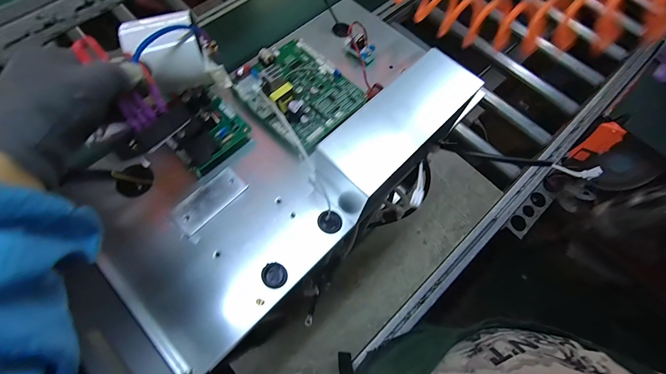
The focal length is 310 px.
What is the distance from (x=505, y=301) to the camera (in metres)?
1.494

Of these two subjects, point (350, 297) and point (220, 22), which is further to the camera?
point (220, 22)

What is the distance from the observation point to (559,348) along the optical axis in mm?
231

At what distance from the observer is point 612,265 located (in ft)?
3.893

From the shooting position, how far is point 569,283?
1.319 meters

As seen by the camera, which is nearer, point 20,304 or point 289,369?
point 20,304

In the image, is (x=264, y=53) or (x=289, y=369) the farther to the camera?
(x=289, y=369)

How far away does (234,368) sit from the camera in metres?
0.598

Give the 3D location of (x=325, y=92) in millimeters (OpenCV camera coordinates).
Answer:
(-10, -130, 420)

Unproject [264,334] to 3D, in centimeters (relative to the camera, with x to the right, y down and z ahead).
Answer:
(-13.8, 29.6, 62.0)

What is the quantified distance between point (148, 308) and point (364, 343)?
41.9 centimetres

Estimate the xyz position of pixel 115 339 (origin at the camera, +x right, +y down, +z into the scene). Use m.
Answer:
(-0.192, 0.134, 0.272)

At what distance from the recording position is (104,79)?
225 millimetres

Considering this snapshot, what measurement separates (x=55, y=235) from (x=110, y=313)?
0.491ft

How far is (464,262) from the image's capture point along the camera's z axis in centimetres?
70.2

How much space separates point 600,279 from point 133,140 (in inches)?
63.95

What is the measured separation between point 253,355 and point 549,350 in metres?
0.536

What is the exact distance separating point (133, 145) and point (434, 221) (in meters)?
0.623

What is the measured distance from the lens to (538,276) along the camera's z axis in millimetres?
1389

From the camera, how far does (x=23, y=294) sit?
16.1cm

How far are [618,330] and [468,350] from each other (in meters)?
1.476

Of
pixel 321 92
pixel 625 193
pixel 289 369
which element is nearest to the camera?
pixel 321 92

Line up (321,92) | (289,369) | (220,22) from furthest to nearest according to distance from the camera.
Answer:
(220,22) → (289,369) → (321,92)
